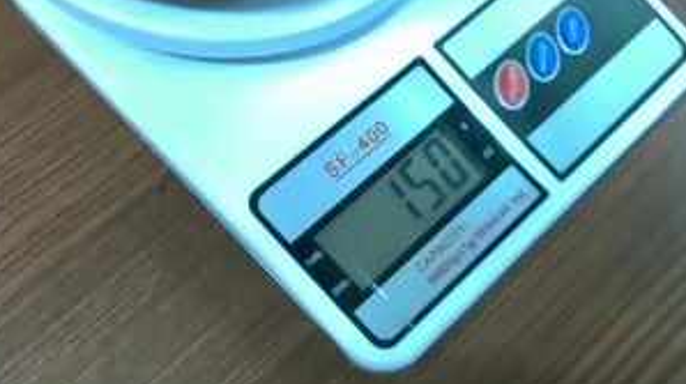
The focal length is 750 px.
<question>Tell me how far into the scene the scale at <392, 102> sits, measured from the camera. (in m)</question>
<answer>It's roughly 0.214 m from the lens.</answer>
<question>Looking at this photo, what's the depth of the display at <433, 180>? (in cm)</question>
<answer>Close to 21.2 cm.</answer>
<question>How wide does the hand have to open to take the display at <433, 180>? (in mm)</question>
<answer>Around 20 mm across.</answer>
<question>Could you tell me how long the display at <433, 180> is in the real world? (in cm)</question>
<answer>It comes to about 5.0 cm.</answer>
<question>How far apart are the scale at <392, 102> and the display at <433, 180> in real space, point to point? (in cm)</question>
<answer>approx 2.6 cm</answer>
